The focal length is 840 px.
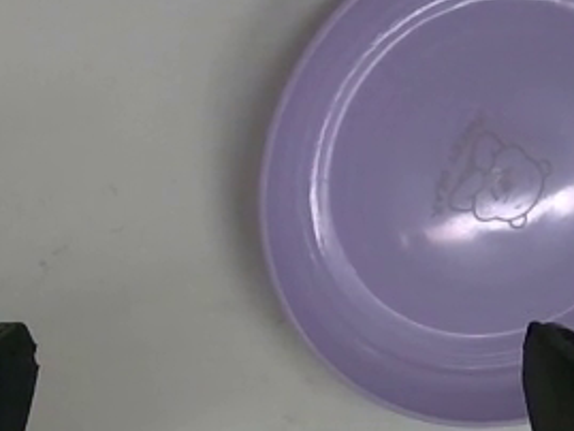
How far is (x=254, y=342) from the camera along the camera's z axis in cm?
34.2

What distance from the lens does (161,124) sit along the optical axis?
311 mm

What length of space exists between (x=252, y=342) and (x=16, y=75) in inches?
5.41

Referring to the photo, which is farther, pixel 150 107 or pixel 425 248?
pixel 425 248

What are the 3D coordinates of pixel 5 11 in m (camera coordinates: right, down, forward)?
(-0.097, -0.070, 0.292)

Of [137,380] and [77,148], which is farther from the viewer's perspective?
[137,380]

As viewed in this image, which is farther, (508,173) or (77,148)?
(508,173)

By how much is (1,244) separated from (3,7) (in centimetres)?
8.7

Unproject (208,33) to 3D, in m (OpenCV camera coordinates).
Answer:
(-0.028, -0.065, 0.303)

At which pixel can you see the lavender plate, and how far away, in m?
[513,165], 0.329 m

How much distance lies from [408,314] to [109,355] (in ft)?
0.41

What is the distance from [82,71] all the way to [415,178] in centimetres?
13.1

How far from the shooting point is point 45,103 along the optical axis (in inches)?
11.93

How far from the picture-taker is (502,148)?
0.33 meters

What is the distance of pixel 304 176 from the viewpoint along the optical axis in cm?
32.2

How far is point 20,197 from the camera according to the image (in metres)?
0.31

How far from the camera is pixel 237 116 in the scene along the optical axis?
313 millimetres

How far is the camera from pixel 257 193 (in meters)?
0.32
